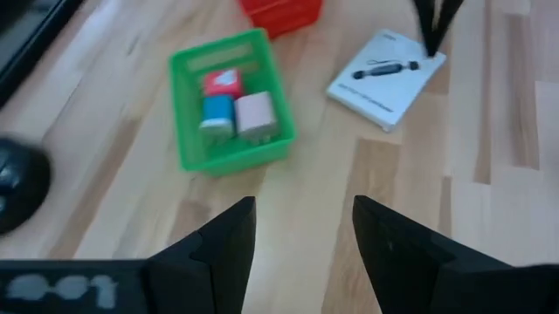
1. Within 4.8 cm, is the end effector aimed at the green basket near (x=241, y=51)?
Nope.
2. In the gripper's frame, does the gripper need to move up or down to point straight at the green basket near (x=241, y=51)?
up
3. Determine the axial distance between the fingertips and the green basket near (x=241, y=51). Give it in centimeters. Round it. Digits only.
27
